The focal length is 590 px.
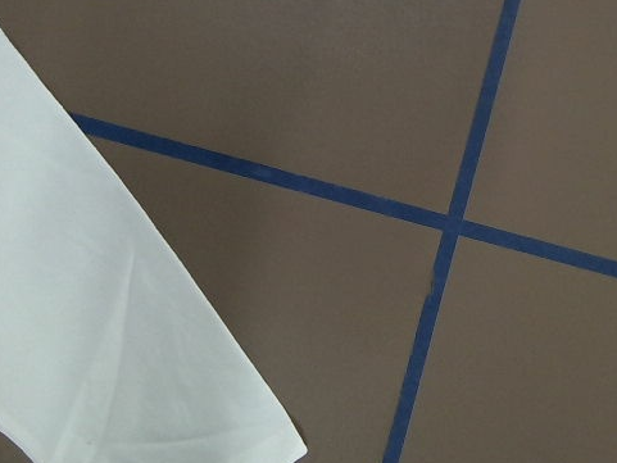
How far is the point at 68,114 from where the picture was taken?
13.83 inches

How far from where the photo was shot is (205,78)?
0.354 m

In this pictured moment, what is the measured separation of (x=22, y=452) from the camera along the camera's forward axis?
1.162ft

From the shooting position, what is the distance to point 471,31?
0.358 meters

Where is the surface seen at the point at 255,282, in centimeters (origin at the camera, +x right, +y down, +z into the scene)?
(-3.1, 3.1, 35.6)

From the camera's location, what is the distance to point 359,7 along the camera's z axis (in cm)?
35.6

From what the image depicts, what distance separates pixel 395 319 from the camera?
35.8 cm

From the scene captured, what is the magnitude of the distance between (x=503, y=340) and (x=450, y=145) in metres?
0.123

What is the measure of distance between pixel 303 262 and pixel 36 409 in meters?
0.176

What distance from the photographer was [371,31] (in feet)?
1.168

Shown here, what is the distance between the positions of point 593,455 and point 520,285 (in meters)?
0.114

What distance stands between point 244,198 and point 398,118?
105 mm

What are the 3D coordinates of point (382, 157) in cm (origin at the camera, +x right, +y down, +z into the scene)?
(4.5, -4.5, 35.7)

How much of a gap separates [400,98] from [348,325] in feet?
0.463

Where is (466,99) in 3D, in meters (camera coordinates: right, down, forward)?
(0.097, -0.081, 0.358)

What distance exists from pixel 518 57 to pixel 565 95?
0.037 meters

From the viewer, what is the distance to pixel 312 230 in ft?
1.168

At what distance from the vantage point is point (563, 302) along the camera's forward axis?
0.361m
